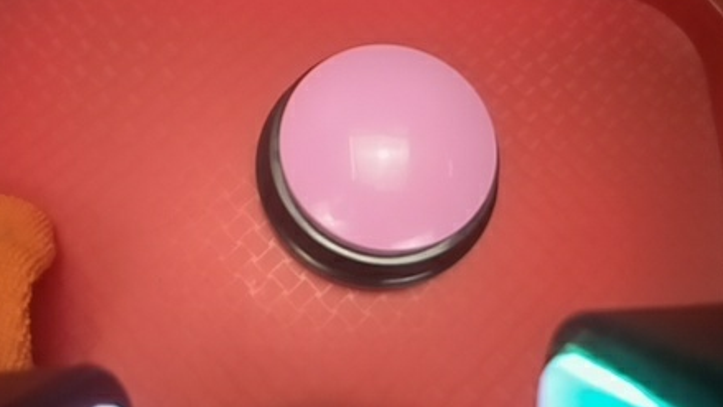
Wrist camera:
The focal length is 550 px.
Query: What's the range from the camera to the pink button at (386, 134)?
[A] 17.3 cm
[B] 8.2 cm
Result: [A]
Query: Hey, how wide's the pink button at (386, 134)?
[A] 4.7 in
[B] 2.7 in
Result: [B]
